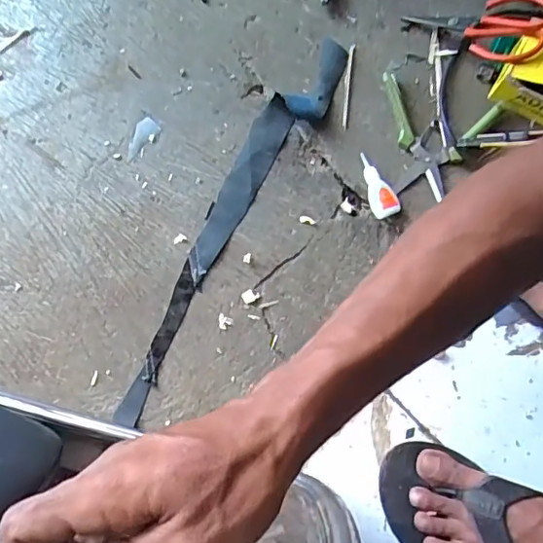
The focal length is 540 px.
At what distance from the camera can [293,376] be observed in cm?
27.3

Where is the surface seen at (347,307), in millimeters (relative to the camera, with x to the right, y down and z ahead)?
(42, 20, 295)

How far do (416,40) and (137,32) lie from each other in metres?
0.35

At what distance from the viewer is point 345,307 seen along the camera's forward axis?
29.7 cm

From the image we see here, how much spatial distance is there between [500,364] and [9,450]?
0.49 meters

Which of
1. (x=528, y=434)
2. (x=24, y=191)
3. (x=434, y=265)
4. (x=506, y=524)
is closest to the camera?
(x=434, y=265)

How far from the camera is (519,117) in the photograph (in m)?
0.66

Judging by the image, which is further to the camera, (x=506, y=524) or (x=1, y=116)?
(x=1, y=116)

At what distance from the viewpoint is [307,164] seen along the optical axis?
649 mm

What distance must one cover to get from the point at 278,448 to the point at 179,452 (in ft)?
0.15

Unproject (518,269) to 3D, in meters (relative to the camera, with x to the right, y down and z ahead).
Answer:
(0.143, -0.001, 0.313)

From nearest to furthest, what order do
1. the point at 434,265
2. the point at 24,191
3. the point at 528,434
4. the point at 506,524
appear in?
1. the point at 434,265
2. the point at 506,524
3. the point at 528,434
4. the point at 24,191

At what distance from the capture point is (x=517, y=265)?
31.0 centimetres

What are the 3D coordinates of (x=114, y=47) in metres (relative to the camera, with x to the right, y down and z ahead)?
(-0.194, -0.277, 0.667)

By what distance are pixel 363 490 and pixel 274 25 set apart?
21.80 inches

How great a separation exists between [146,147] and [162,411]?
1.009ft

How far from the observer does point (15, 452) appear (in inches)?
18.60

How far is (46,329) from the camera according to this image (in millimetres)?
602

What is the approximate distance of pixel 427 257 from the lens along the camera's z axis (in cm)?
29.3

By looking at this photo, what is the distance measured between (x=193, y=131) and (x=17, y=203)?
8.75 inches

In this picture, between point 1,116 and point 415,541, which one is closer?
point 415,541

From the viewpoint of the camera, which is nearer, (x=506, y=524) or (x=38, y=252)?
(x=506, y=524)

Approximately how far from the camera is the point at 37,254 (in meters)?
0.62
